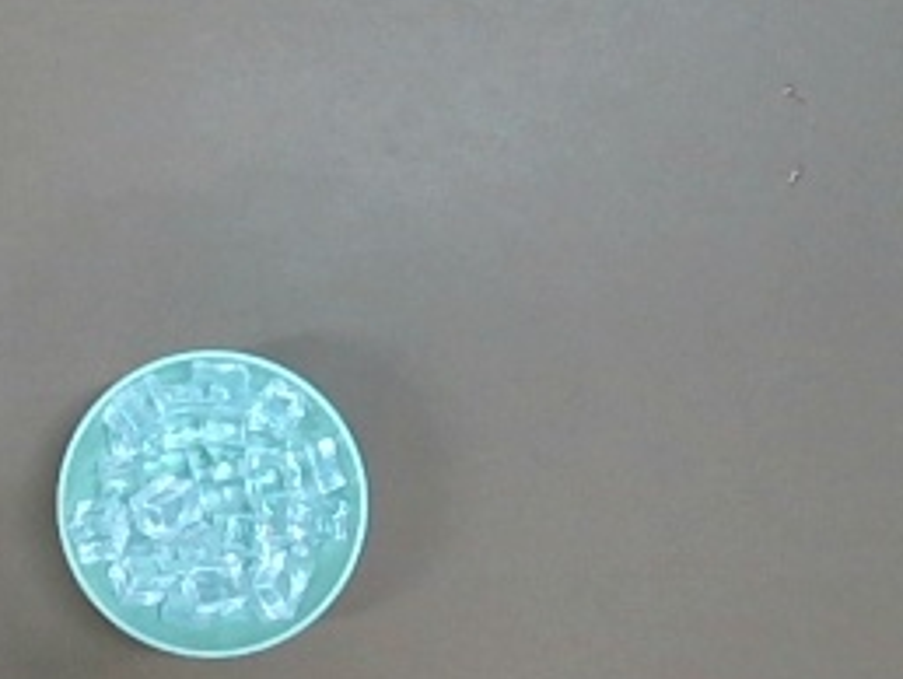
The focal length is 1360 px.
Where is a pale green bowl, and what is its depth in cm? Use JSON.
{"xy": [222, 642], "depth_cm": 59.9}
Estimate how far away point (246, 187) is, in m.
0.635
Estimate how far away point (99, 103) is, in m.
0.633
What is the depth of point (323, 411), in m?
0.593
